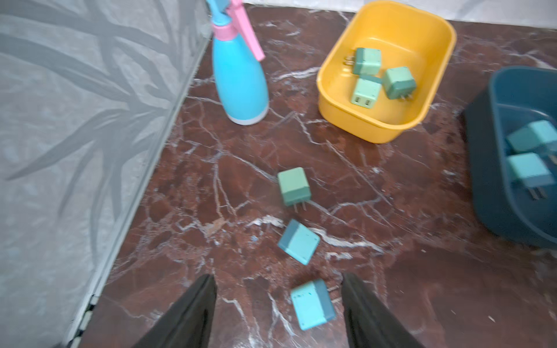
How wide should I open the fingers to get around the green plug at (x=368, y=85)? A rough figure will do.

4 centimetres

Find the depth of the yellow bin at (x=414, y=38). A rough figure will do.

Roughly 37 centimetres from the viewpoint.

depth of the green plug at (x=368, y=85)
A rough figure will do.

Somewhere near 34 centimetres.

